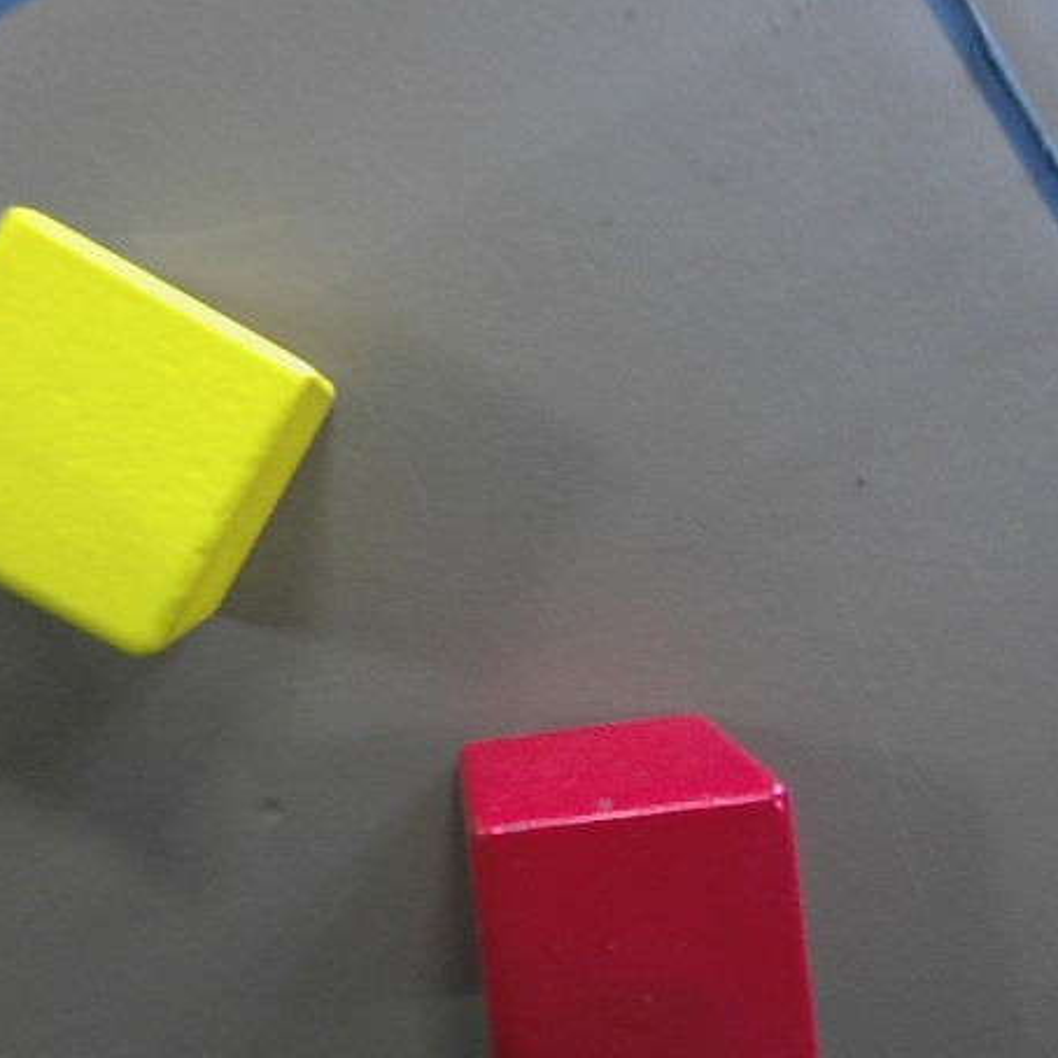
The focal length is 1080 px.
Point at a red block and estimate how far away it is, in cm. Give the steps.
Position in the image: (632, 847)
Edges: (479, 916), (799, 880)
Size in the image = √((799 - 479)² + (916 - 880)²) = 322 px
Real size ≈ 4.6 cm
Distance = focal length · real size / size in the image = 1080 · 4.6 / 322 = 15.4 cm
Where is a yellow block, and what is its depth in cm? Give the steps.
Position in the image: (94, 439)
Edges: (11, 588), (176, 293)
Size in the image = √((176 - 11)² + (588 - 293)²) = 338 px
Real size ≈ 4.8 cm
Distance = focal length · real size / size in the image = 1080 · 4.8 / 338 = 15.3 cm
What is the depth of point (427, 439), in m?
0.204
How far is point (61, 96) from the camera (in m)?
0.200
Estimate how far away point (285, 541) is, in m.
0.203
